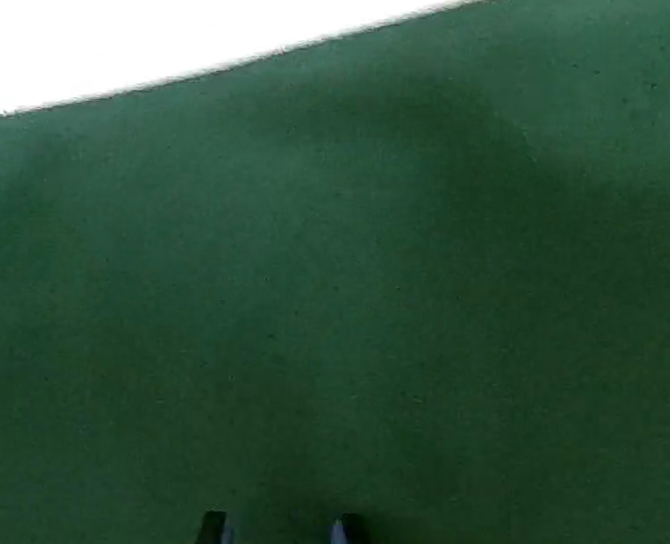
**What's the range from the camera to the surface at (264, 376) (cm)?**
11.4cm.

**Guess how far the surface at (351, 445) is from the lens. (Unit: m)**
0.110m.

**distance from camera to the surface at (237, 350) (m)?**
0.115m.

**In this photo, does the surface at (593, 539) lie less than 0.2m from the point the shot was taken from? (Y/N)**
Y.

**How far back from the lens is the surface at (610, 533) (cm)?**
10.0cm.

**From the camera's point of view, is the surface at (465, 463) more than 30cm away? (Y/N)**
N.

